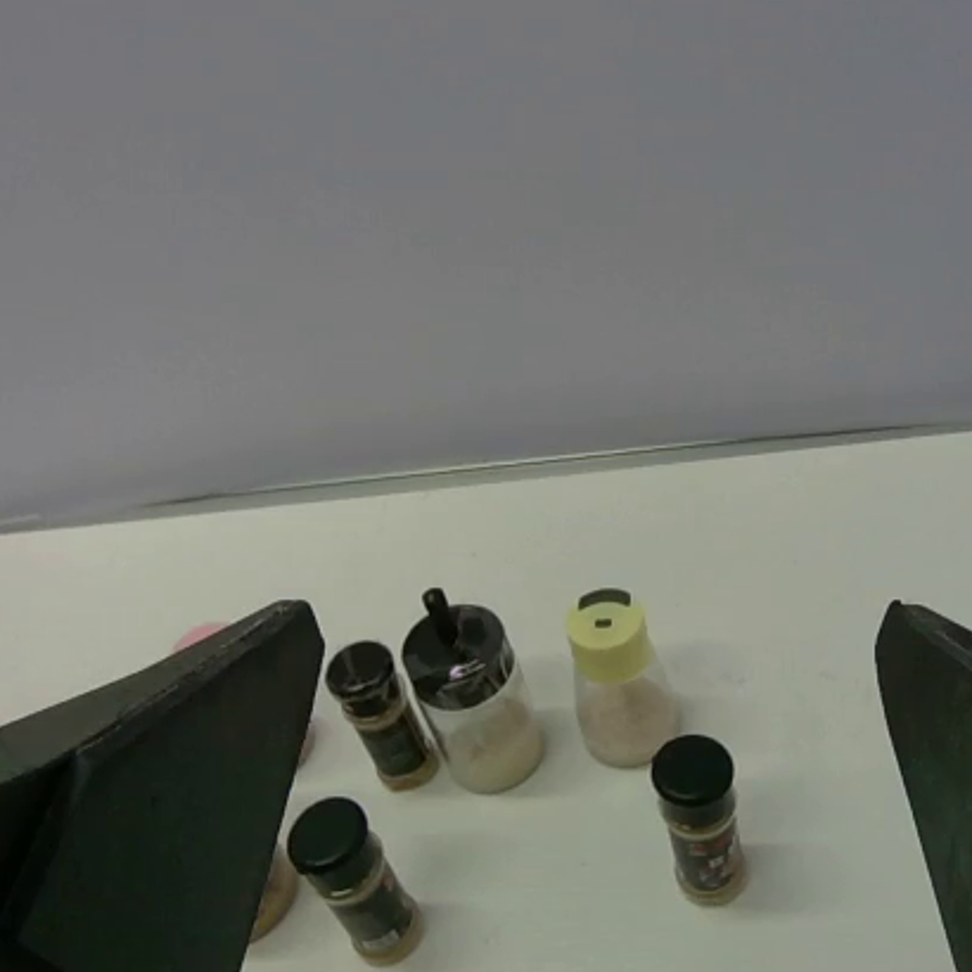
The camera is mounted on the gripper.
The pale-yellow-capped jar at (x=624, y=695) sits 409 mm from the gripper's fingertips.
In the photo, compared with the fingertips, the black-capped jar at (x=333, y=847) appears lower.
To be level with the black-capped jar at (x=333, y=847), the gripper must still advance 82 mm.
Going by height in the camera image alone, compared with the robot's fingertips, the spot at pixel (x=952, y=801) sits lower.
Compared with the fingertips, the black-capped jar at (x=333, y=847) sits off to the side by 126 mm left.
